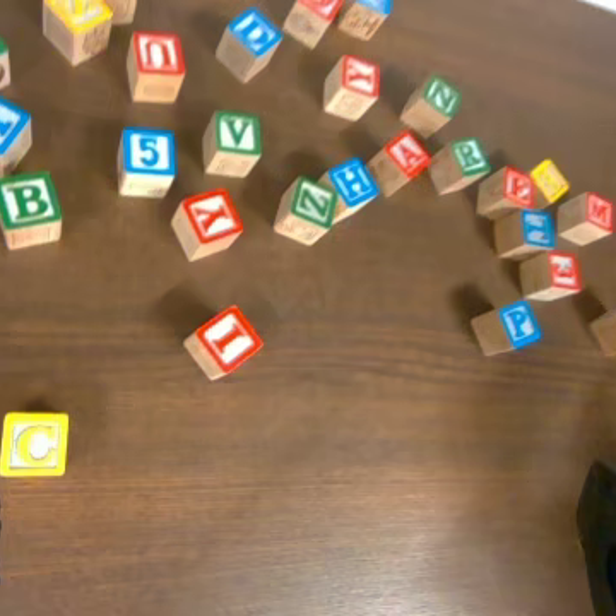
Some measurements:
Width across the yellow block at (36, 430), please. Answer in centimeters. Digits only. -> 3.0
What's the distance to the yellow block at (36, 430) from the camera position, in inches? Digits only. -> 10.7
